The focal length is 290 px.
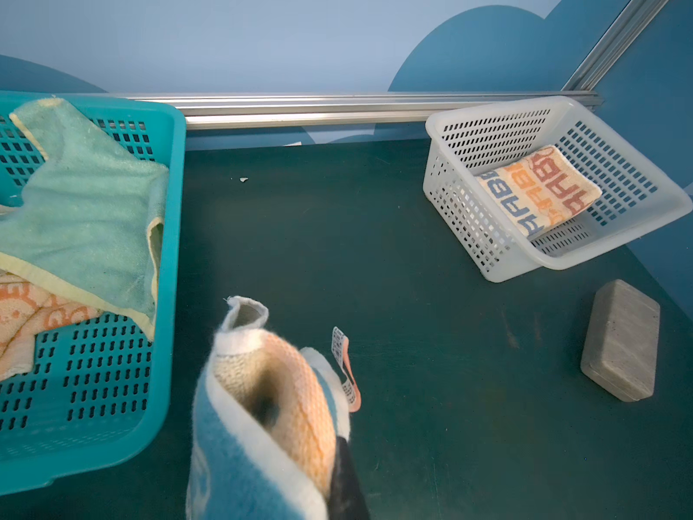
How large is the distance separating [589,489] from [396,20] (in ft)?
1.90

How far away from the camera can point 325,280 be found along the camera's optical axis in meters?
0.38

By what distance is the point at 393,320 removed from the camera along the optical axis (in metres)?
0.37

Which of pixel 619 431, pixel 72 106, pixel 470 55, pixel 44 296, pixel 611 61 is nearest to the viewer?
pixel 44 296

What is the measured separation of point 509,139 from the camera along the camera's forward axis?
1.821ft

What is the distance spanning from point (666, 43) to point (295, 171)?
63.3 cm

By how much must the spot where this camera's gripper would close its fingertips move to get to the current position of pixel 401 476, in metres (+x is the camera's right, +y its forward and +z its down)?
(0.063, 0.193, 0.144)

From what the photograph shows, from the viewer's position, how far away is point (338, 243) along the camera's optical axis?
0.41 meters

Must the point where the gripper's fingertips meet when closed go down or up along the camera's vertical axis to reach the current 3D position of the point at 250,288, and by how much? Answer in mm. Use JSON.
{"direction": "up", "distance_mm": 24}

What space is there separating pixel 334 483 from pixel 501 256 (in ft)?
1.26

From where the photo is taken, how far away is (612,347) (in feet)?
1.29

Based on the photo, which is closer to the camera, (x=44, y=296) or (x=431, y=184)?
(x=44, y=296)

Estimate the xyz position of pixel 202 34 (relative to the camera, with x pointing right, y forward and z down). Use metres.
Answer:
(-0.170, 0.346, -0.244)

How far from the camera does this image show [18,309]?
0.25 metres

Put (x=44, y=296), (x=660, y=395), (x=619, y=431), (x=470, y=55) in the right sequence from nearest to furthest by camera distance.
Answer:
1. (x=44, y=296)
2. (x=619, y=431)
3. (x=660, y=395)
4. (x=470, y=55)

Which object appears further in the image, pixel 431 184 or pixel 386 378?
pixel 431 184

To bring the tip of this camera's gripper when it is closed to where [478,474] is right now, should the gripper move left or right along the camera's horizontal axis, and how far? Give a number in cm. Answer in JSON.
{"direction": "right", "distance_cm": 14.7}

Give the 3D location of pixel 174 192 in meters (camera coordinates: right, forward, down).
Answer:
(-0.158, 0.257, -0.057)

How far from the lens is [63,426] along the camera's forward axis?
22.7 cm

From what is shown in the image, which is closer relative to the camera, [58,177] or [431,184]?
[58,177]

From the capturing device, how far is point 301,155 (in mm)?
488

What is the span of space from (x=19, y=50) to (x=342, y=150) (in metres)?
0.40

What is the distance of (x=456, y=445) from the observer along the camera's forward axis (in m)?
0.31

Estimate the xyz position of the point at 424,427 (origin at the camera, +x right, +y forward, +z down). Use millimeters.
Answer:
(84, 313, 171)

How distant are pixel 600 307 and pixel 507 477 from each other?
0.933 ft

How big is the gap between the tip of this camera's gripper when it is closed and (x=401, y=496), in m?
0.25

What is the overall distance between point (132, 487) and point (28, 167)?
33.7 centimetres
